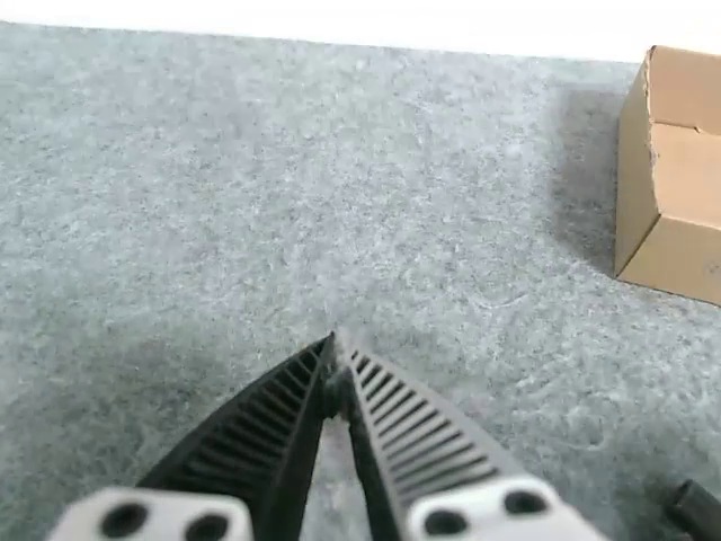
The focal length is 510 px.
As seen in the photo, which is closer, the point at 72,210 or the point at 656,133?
the point at 72,210

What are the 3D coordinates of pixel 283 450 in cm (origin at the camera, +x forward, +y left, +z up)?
(9.2, 1.4, -3.2)

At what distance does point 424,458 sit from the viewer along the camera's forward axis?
8.8 cm

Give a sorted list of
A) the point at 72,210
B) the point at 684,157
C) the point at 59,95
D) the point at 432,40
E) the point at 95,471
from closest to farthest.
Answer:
the point at 95,471 < the point at 72,210 < the point at 684,157 < the point at 59,95 < the point at 432,40

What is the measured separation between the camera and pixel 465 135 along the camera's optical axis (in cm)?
34.0

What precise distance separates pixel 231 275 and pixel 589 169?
229 mm

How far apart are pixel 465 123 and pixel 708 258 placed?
17.2 centimetres

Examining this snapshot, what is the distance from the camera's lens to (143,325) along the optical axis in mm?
250

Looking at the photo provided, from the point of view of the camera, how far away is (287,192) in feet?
1.005

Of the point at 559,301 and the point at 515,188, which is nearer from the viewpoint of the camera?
the point at 559,301

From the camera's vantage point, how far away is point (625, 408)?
0.224 meters

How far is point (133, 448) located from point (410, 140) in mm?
240

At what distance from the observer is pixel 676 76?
0.320 metres

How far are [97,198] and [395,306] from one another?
0.623 feet

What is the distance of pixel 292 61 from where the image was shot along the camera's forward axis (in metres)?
0.392

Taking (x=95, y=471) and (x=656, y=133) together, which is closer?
(x=95, y=471)

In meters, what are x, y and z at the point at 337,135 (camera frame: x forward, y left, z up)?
(0.339, 0.015, 0.090)

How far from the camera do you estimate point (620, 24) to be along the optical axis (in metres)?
0.383

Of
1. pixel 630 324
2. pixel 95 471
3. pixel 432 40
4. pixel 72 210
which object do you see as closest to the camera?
pixel 95 471

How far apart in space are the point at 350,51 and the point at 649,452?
33.8cm

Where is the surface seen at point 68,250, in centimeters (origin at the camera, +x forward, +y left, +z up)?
(27.8, 15.9, 1.1)

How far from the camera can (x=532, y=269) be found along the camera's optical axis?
27.1 centimetres

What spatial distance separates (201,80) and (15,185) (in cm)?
14.4
